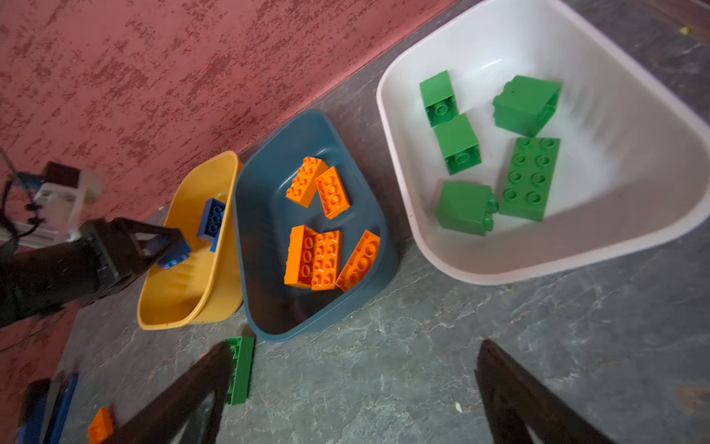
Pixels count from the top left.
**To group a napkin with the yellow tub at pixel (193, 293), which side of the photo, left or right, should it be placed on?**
left

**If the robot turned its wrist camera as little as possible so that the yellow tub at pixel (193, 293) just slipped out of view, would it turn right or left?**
right

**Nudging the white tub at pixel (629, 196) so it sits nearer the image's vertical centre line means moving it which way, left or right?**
left

